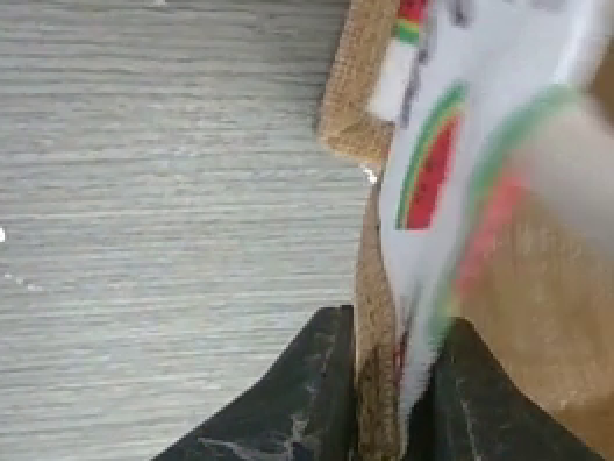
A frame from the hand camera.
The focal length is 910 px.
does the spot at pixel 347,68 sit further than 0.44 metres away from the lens No
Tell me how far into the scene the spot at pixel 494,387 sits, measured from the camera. Approximately 0.105 metres
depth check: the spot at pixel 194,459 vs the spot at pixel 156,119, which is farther The spot at pixel 156,119
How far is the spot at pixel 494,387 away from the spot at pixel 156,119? Approximately 0.155 metres
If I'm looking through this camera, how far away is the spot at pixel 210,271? Approximately 0.261 metres
